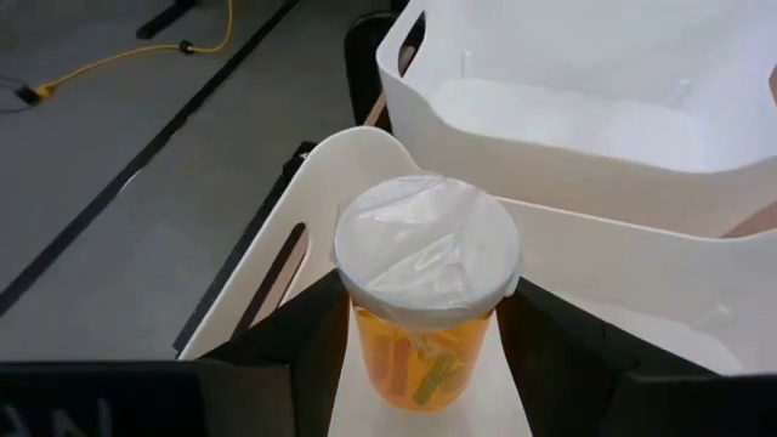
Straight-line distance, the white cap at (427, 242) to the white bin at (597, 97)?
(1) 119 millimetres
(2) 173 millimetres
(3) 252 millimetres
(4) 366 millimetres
(3) 252 millimetres
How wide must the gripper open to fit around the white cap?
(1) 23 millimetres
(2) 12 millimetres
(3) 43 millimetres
(3) 43 millimetres
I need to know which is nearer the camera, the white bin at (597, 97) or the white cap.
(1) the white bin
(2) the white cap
(2) the white cap
